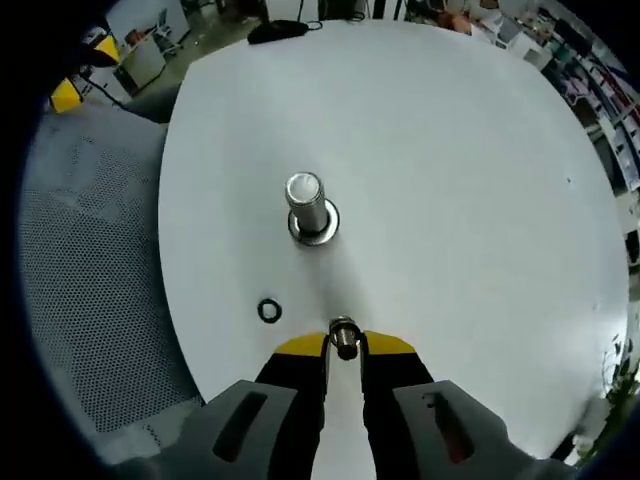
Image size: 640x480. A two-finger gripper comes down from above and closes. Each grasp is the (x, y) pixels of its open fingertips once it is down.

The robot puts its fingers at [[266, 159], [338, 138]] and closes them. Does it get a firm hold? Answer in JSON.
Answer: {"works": false, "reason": "misses"}

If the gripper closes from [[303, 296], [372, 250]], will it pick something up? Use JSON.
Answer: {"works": false, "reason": "misses"}

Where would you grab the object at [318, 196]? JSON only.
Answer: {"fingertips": [[278, 222], [341, 203]]}

